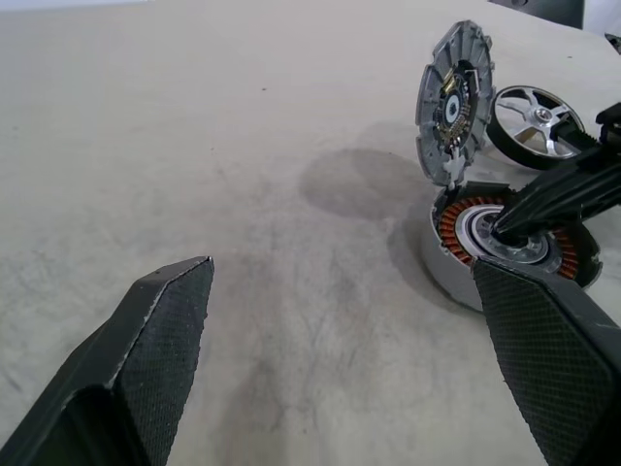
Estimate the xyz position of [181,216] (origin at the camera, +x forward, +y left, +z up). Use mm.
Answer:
(237, 79, 12)

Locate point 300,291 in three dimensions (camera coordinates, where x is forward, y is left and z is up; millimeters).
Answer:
(201, 5, -29)

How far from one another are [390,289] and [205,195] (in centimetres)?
13.4

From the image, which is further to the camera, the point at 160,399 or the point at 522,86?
the point at 522,86

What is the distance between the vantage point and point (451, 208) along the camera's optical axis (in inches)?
8.95

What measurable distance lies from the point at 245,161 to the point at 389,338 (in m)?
0.168

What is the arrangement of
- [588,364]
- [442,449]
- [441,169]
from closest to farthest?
1. [588,364]
2. [442,449]
3. [441,169]

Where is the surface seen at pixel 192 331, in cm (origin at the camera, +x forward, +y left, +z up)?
(8.8, 2.7, -2.2)

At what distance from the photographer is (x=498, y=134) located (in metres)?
0.300

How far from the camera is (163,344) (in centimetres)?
7.2

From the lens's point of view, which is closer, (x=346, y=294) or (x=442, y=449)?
(x=442, y=449)

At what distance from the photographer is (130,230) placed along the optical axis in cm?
22.7

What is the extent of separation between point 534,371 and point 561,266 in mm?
153

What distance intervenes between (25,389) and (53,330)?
2.8 cm

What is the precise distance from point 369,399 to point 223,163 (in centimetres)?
19.2

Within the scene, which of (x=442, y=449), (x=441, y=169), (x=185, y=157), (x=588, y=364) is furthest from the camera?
(x=185, y=157)

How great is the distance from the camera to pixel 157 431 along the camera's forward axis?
0.225 feet

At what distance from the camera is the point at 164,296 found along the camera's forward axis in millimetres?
74

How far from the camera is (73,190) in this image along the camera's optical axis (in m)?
0.251

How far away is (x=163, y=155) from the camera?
0.283 meters

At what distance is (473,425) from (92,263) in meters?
0.205

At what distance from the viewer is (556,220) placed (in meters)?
0.190
